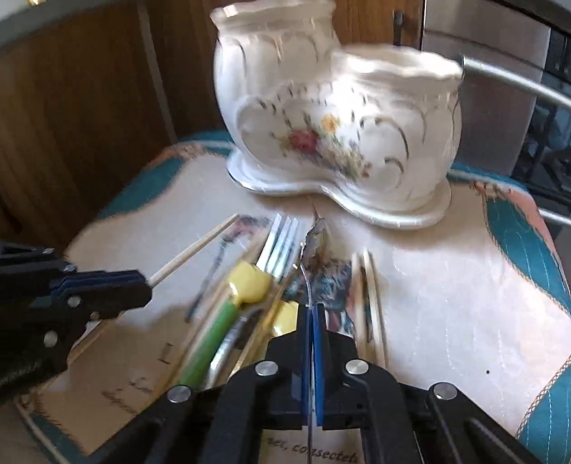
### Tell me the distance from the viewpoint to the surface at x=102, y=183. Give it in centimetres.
40.4 centimetres

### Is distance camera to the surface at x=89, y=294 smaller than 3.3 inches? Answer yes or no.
No

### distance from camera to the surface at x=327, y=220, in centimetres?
20.9 centimetres

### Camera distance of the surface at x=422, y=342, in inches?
5.2 inches

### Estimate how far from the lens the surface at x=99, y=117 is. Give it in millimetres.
364 millimetres

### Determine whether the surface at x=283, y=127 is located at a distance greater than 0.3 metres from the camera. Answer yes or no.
No

